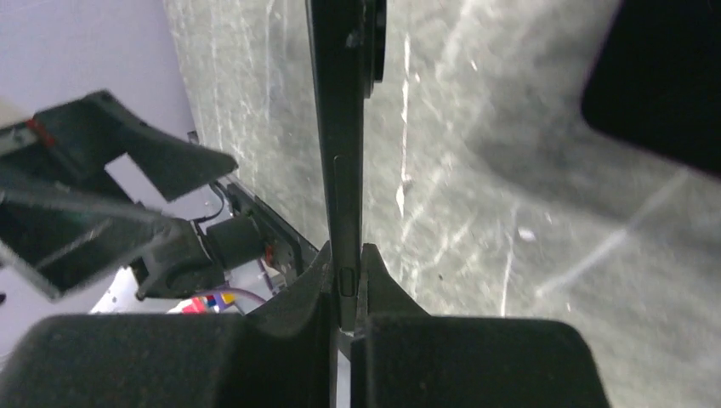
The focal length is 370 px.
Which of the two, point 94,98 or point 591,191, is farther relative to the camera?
point 94,98

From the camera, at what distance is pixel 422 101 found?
0.646 ft

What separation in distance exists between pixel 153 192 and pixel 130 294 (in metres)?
0.324

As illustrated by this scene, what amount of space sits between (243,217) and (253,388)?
0.463 m

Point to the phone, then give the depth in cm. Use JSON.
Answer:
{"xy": [338, 153], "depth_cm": 7.8}

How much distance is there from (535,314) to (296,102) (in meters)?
0.236

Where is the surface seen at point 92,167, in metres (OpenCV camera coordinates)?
(-0.201, -0.026, 0.267)

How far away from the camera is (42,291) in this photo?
0.207 metres

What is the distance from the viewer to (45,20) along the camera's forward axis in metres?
0.487

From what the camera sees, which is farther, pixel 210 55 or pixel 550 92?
pixel 210 55

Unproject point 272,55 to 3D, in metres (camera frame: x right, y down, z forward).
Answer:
(-0.081, -0.125, 0.314)

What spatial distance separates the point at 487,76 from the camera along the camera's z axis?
0.532 feet

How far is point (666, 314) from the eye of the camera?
137 millimetres

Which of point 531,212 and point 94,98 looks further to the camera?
point 94,98

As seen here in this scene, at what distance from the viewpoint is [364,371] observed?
0.032 m

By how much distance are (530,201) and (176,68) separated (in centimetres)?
62.7

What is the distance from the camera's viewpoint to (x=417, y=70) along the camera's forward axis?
193 mm

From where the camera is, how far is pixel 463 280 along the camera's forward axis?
0.220m
